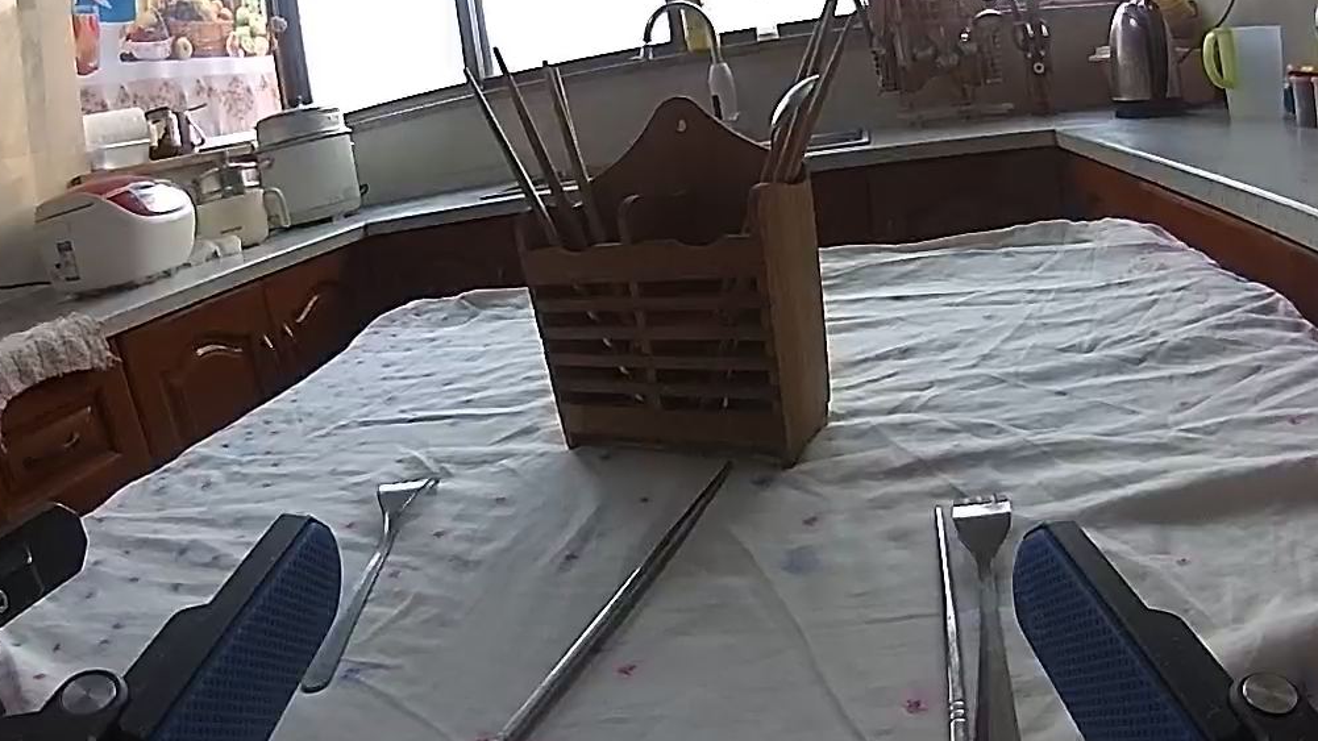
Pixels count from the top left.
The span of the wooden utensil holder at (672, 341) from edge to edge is 0.158 m.
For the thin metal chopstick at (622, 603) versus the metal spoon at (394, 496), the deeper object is the metal spoon.
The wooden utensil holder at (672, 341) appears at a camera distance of 0.415 m.
